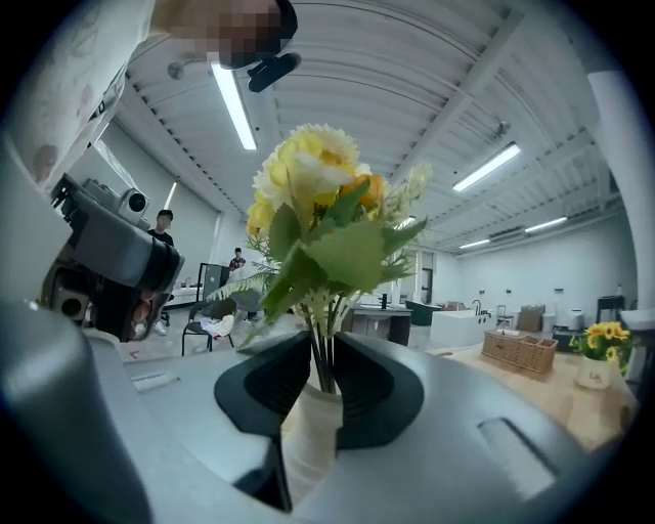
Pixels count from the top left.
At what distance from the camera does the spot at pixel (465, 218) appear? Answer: 3.095 metres.
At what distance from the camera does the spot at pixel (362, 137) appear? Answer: 1.751 metres.
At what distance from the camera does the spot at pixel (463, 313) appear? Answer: 2.434 metres.
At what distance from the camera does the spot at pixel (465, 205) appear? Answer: 2.590 metres.
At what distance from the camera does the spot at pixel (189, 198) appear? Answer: 2.635 metres.
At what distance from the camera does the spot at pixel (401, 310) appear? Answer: 1.703 metres.
